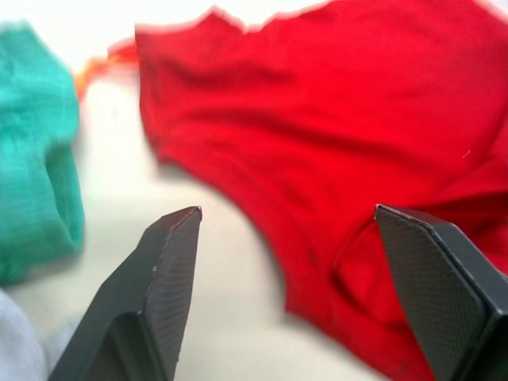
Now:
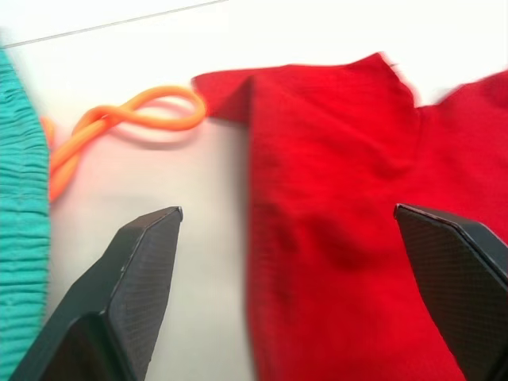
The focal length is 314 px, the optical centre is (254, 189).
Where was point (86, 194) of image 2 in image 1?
[123, 101]
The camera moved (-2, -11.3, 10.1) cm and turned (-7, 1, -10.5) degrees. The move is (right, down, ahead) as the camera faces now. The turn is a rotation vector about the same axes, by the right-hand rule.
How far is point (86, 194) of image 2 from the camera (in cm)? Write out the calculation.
Match in image 1: (123, 101)
Lens distortion: small
With the camera's turn undone = (123, 101) rotated by (7, -1, 10.5) degrees = (133, 33)
Parallax in y = 33 − 194 = -161 px
Pixels from centre = 33 − 189 = -156 px
Depth = (focal length × move down − pixels from centre × move ahead) / parallax = (314 × (-11.3) − (-156) × 10.1) / (-161) = (-3548.2 − (-1575.6)) / (-161) = -1972.6 / (-161) = 12.3 cm
